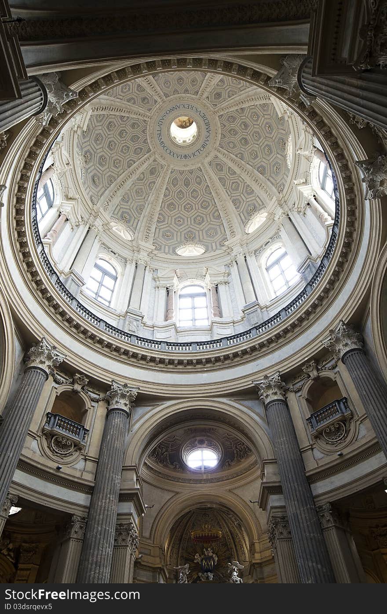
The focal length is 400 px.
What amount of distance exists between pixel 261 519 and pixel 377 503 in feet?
24.2

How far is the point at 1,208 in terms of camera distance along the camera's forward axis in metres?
12.5

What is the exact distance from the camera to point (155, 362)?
705 inches

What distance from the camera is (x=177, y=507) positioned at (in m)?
20.5

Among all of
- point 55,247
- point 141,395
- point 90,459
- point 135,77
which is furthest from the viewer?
point 55,247

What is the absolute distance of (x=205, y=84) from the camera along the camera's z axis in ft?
89.7

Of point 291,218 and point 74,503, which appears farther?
point 291,218

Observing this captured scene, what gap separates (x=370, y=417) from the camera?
11.7m

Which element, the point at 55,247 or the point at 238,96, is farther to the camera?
the point at 238,96

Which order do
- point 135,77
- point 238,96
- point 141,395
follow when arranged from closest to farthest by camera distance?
point 135,77, point 141,395, point 238,96

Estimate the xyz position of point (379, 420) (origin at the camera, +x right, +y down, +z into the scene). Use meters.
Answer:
(5.28, 3.24, 11.39)

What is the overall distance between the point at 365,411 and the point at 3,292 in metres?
12.0

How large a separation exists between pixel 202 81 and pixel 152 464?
80.8 ft

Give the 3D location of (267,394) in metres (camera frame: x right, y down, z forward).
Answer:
(2.93, 3.47, 15.88)

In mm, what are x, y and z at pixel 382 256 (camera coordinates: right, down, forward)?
(5799, -1559, 12312)

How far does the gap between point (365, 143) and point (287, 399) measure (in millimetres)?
9623

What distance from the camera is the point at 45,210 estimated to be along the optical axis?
19.9 m

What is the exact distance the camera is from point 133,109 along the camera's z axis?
1075 inches

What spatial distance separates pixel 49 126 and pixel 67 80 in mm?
2316

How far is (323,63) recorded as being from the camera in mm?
6559

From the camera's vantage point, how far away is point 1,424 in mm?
11977

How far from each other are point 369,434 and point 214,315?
11369 mm

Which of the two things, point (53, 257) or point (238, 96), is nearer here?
point (53, 257)
